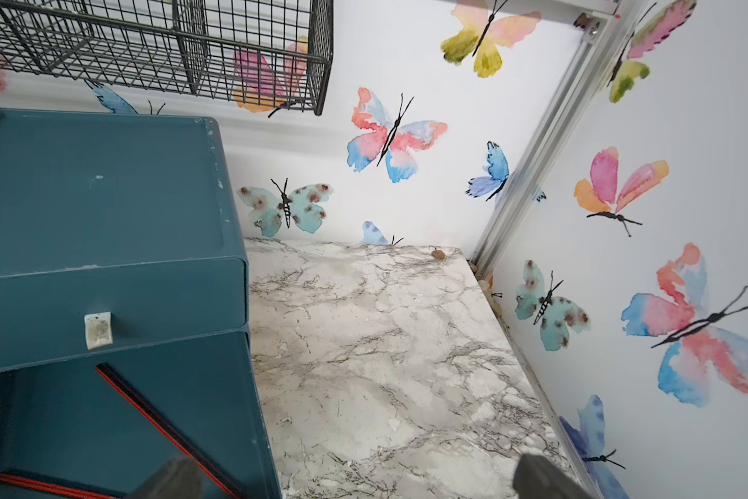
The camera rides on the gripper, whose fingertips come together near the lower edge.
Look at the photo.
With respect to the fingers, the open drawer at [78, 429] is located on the left.
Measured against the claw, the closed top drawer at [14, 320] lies left.
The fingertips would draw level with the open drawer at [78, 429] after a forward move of 12.9cm.
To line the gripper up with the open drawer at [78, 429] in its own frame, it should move 21.3cm to the left and 12.8cm down.
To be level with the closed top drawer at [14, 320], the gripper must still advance 10.5cm.
